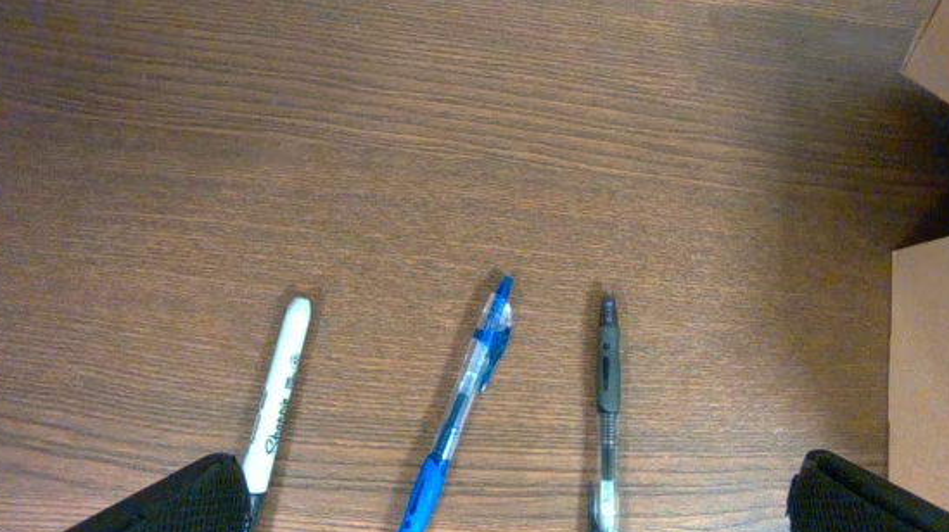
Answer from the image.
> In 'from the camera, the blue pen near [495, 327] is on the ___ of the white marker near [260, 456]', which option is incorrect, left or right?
Left.
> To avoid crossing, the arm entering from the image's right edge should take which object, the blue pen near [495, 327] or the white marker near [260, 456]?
The blue pen.
